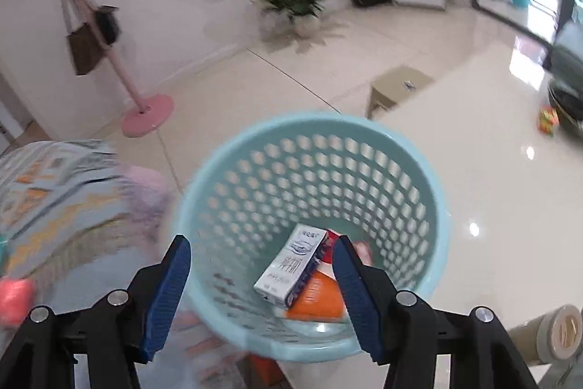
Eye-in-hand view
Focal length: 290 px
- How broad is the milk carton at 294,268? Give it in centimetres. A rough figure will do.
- 6 cm
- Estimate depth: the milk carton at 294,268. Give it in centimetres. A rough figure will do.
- 40 cm
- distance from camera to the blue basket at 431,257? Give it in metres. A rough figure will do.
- 0.20 m
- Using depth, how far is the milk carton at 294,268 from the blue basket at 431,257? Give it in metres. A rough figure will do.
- 0.23 m
